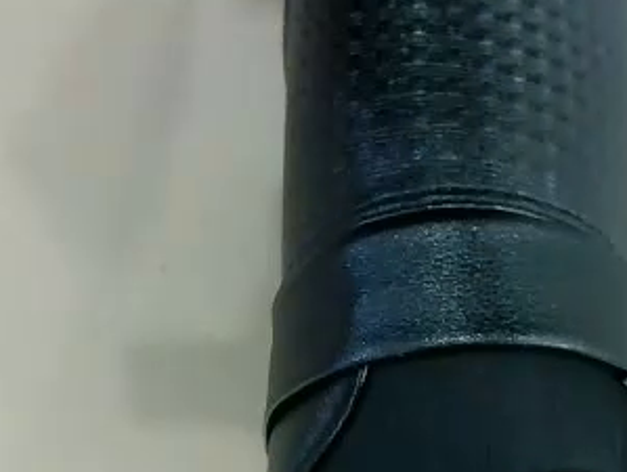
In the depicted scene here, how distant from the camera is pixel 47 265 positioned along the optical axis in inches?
8.30

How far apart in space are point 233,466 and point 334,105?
141 millimetres

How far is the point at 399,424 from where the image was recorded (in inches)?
3.87

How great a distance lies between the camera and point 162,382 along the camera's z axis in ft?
0.719

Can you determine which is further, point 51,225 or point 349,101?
point 51,225

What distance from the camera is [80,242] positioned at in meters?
0.209

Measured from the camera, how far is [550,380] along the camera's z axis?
0.322 feet

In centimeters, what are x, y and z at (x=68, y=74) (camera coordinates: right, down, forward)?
(-6.6, -4.5, 19.7)

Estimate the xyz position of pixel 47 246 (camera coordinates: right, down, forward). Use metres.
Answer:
(-0.076, 0.002, 0.209)

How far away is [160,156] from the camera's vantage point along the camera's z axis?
0.202 meters

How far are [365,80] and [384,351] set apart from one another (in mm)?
45

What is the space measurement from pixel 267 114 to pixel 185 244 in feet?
0.140

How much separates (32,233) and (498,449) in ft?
0.518

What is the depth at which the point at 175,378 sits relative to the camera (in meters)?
0.219

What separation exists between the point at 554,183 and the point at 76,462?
0.180m

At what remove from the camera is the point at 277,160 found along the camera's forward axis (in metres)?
0.202

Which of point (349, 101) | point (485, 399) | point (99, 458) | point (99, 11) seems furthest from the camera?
point (99, 458)

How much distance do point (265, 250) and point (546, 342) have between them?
11.8 cm

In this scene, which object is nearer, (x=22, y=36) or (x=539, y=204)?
(x=539, y=204)

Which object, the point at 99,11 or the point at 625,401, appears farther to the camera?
the point at 99,11

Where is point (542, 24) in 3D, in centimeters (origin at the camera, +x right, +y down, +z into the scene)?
(3.8, -3.6, 11.9)

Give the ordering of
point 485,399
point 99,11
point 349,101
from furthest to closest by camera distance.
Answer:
1. point 99,11
2. point 349,101
3. point 485,399

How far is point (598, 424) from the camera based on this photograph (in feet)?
0.322
